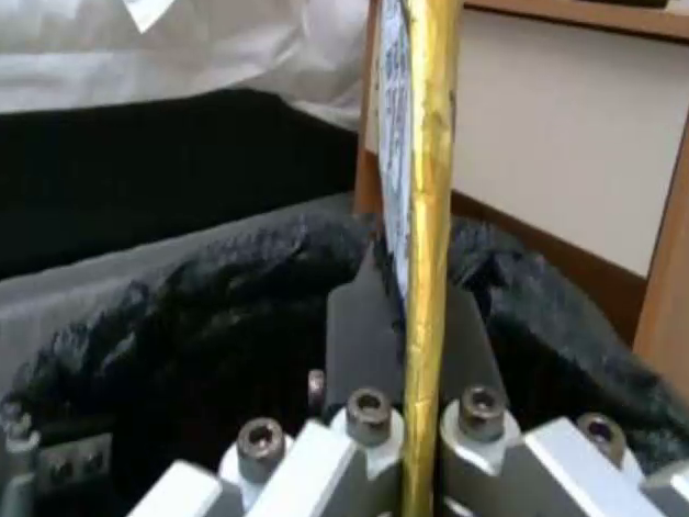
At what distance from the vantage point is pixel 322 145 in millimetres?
764

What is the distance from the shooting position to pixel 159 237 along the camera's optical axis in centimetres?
64.7

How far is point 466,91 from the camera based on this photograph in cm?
56.7

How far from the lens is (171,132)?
1.981 ft

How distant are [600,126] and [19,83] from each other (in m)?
0.515

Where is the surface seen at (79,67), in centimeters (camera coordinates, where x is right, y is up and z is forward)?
(-24.6, 13.3, 49.6)

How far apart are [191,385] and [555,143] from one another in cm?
41.5

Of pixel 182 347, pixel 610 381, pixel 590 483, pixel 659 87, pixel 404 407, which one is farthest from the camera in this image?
pixel 659 87

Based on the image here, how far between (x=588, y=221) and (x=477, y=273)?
36.0 centimetres

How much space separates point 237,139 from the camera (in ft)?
2.208

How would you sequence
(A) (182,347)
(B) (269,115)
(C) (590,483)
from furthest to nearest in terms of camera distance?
(B) (269,115)
(A) (182,347)
(C) (590,483)

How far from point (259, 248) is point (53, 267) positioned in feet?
1.520

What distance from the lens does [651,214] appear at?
1.481ft

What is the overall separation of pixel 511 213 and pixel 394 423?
48.5 cm

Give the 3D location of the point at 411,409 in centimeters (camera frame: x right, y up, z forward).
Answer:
(1.2, -2.1, 9.7)

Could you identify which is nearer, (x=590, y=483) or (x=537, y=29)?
(x=590, y=483)

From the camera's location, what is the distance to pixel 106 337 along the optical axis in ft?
0.591

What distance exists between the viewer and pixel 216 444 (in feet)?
0.671

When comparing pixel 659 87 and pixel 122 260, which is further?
pixel 122 260

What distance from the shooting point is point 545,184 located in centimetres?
51.7

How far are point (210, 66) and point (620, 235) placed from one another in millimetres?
416

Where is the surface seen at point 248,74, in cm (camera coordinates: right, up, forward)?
(-10.3, 14.9, 57.7)

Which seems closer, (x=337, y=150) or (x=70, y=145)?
(x=70, y=145)
